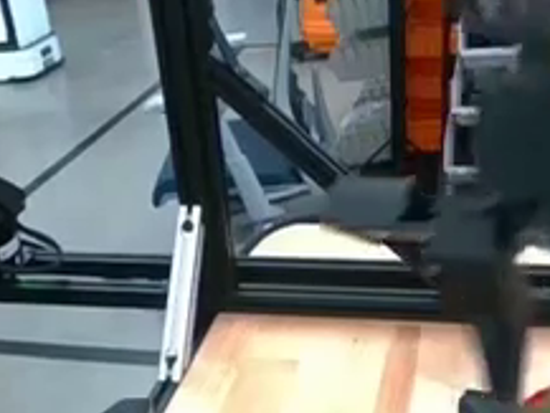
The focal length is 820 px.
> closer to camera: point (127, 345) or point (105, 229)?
Point (127, 345)
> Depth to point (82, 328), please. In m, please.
2.32 m
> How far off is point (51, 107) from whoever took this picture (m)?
4.25 m
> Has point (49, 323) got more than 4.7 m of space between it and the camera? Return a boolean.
False
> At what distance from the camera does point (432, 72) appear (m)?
2.60 m
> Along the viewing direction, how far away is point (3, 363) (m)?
2.17 m
